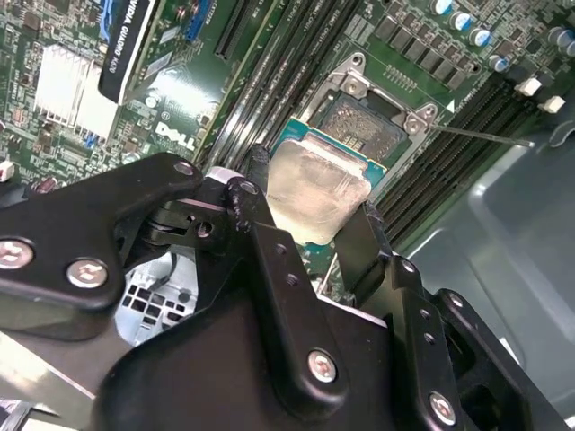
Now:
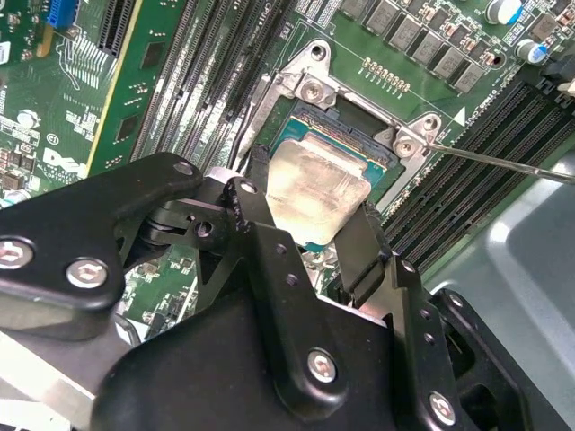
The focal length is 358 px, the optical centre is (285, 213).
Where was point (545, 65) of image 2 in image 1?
[507, 73]
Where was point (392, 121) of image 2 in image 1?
[404, 108]
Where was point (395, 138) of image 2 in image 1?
[406, 120]
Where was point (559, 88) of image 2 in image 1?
[514, 88]
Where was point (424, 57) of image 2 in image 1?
[427, 66]
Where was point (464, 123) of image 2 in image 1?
[453, 111]
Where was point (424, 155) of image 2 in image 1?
[425, 133]
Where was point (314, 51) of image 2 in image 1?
[354, 60]
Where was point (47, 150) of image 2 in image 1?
[160, 123]
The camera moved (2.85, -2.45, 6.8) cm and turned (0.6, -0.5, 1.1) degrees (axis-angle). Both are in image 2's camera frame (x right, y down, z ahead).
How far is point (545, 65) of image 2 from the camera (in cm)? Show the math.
Same point in image 1: (507, 73)
Lens distortion: small
Without the rotation = (507, 73) rotated by (-0.6, 0.5, -1.1) degrees = (508, 72)
Disparity in x = 508 - 545 = -37 px
Pixels from centre = 508 - 285 = 223 px
Depth = (focal length * move right - pixels from centre * move ahead) / disparity = (358 * 2.85 - 223 * 6.8) / (-37) = (1020.3 - 1516.4) / (-37) = -496.1 / (-37) = 13.4 cm
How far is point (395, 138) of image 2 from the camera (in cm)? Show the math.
Same point in image 1: (406, 120)
Lens distortion: small
Without the rotation = (406, 120) rotated by (-0.6, 0.5, -1.1) degrees = (407, 121)
Disparity in y = 121 - 138 = -17 px
Pixels from centre = 121 - 213 = -92 px
Depth = (focal length * move down - pixels from centre * move ahead) / disparity = (358 * (-2.45) - (-92) * 6.8) / (-17) = (-877.1 - (-625.6)) / (-17) = -251.5 / (-17) = 14.8 cm
